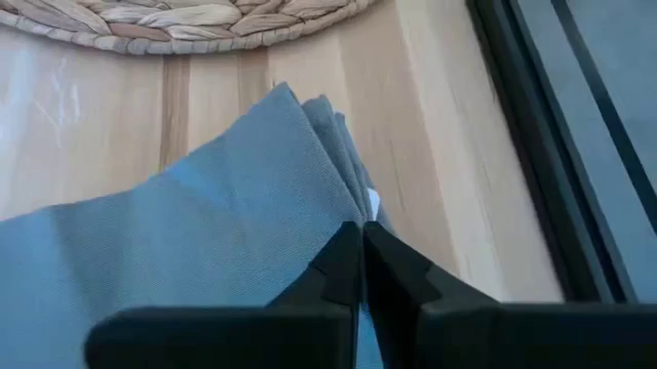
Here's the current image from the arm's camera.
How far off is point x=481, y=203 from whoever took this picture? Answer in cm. 16.4 cm from the camera.
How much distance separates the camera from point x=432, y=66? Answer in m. The depth is 0.191 m.
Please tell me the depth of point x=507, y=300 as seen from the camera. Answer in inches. It's 5.8 in away.
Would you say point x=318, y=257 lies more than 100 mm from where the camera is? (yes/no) no
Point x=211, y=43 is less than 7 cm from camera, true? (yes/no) no
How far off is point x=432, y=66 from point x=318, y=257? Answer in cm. About 15.4 cm.
